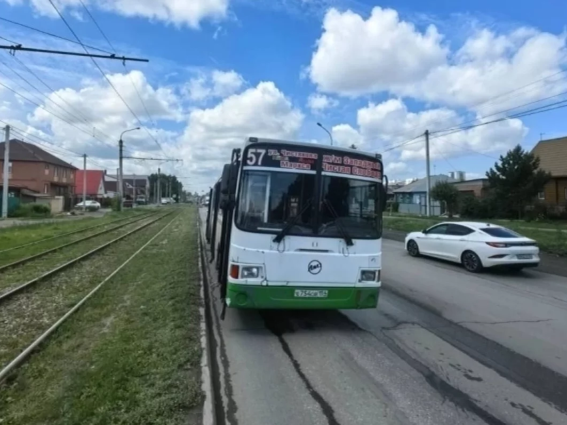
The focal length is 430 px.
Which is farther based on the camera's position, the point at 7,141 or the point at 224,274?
the point at 7,141

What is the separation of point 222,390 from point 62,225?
88.8 feet

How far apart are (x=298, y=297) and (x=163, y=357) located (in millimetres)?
1911

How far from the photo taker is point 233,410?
3859mm

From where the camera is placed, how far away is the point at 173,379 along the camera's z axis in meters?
4.24

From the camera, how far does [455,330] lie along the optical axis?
6.44 metres

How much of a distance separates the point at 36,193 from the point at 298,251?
182 feet

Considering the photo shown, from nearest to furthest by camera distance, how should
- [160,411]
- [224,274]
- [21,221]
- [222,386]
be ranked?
[160,411]
[222,386]
[224,274]
[21,221]

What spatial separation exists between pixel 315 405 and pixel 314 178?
120 inches

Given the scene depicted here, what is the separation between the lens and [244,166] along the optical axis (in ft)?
19.4

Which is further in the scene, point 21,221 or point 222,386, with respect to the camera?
point 21,221

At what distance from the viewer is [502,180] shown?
1377 inches

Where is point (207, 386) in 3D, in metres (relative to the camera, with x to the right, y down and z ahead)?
(-0.74, 1.70, 4.18)

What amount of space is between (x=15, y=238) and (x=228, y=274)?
1716 centimetres

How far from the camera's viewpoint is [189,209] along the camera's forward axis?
259 ft

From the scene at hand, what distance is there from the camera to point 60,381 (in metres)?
4.46

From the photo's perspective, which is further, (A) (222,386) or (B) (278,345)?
(B) (278,345)

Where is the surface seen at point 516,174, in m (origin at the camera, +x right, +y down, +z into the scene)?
(18.83, -3.10, 34.40)

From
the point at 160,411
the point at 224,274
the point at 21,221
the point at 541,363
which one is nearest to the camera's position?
the point at 160,411

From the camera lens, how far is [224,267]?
665 cm

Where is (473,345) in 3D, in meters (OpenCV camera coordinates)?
(2.58, 1.80, 5.78)

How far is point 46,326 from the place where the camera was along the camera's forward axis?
6.49 m

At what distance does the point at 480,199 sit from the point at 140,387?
40.5 metres
